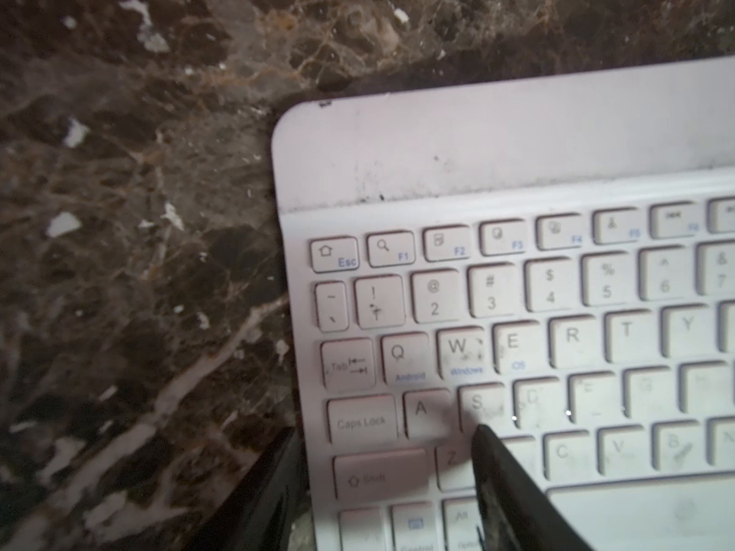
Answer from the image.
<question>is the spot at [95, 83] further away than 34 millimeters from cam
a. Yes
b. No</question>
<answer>a. Yes</answer>
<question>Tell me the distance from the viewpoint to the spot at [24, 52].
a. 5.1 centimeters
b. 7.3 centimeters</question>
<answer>b. 7.3 centimeters</answer>
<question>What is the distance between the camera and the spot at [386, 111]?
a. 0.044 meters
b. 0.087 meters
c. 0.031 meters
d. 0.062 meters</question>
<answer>b. 0.087 meters</answer>
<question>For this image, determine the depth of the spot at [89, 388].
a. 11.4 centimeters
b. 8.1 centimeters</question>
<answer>b. 8.1 centimeters</answer>
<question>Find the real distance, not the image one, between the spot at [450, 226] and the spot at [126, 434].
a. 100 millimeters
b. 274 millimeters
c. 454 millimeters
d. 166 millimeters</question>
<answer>a. 100 millimeters</answer>
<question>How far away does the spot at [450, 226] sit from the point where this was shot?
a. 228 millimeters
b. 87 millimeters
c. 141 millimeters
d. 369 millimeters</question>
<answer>b. 87 millimeters</answer>
